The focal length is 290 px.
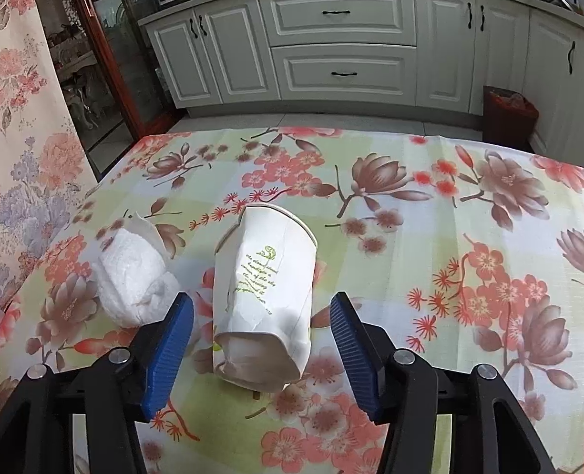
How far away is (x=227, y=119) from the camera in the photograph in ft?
5.548

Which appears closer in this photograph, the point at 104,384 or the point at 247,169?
the point at 104,384

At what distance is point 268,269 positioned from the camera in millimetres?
137

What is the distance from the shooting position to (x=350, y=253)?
18.5 centimetres

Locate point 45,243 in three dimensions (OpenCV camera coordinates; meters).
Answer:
(-0.510, 0.018, 0.454)

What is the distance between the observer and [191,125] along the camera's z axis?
5.737ft

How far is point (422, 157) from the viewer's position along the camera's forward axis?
0.235m

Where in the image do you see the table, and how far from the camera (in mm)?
[473,256], 167 mm

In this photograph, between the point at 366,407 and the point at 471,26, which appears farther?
the point at 471,26

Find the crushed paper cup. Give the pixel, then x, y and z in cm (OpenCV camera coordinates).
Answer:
[264, 294], at (-1.2, 2.5, 12.5)

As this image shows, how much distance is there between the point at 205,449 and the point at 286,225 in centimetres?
13.3

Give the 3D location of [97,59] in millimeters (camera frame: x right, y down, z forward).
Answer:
(-1134, -1071, 1233)

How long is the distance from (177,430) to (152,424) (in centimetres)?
1.6

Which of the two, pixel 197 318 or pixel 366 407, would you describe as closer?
pixel 366 407

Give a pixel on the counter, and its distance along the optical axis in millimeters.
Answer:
(473,217), 186 millimeters

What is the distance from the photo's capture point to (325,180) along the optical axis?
0.234 m

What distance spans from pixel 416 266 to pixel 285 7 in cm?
144.2

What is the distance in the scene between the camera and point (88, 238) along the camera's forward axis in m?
0.237

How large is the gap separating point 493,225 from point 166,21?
1.833 metres

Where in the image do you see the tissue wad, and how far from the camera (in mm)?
(132, 279), 150 mm

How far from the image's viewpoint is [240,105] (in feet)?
5.354
